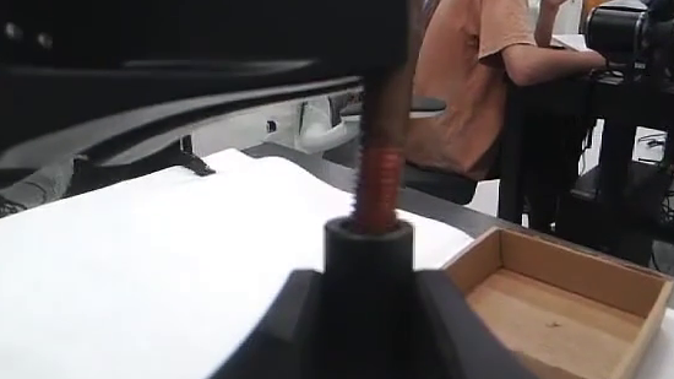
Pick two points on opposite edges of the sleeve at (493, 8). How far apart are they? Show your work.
Actual size ~ 12.2 cm
Edges: (476, 12), (526, 3)
Size in the image = sqrt((526 - 476)**2 + (12 - 3)**2) = 51 px
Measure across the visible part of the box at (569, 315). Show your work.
Actual size ~ 16.0 cm
Edges: (456, 257), (642, 353)
Size in the image = sqrt((642 - 456)**2 + (353 - 257)**2) = 209 px
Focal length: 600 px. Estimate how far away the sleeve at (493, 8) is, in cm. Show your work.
Distance from the camera = focal length * actual size / size in the image = 600 * 12.2 / 51 = 143.5 cm
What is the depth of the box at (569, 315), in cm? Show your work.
Distance from the camera = focal length * actual size / size in the image = 600 * 16.0 / 209 = 45.9 cm
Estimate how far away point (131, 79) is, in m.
0.10
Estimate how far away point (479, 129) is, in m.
1.59
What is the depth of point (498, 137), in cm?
159.2
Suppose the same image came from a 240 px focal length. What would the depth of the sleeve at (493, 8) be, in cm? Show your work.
Distance from the camera = focal length * actual size / size in the image = 240 * 12.2 / 51 = 57.4 cm
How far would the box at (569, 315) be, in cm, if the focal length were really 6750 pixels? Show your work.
Distance from the camera = focal length * actual size / size in the image = 6750 * 16.0 / 209 = 516.7 cm
